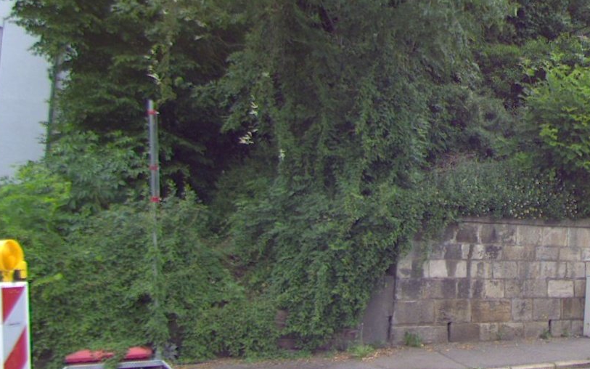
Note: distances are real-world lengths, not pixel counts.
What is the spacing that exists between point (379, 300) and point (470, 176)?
2.33 m

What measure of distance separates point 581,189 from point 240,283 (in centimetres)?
551

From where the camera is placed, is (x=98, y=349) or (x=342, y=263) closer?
(x=98, y=349)

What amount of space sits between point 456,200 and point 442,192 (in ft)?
0.73

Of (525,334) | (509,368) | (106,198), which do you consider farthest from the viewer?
(106,198)

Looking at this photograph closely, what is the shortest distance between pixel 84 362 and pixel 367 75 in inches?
203

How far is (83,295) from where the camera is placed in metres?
9.14

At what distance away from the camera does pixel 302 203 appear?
406 inches

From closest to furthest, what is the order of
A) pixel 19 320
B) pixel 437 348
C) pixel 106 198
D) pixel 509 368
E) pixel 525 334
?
pixel 19 320, pixel 509 368, pixel 437 348, pixel 525 334, pixel 106 198

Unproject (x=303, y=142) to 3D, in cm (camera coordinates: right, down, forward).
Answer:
(15, -59, 1064)

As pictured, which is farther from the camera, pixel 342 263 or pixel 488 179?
pixel 488 179

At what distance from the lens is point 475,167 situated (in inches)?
425

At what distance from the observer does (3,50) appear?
69.7ft

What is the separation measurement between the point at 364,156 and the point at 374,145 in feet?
0.71

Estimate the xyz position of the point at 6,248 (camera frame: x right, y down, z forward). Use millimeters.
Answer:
(-3212, 726, 9132)

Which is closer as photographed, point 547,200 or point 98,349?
point 98,349

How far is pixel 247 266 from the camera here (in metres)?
10.5

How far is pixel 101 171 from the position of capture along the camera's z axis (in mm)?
12618

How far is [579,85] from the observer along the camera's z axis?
10.4 meters

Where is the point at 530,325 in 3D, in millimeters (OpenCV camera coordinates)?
(3641, 2109, 10648)

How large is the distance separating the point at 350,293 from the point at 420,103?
492 centimetres

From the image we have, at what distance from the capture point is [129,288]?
9.27 m

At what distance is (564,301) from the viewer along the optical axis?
1085 centimetres
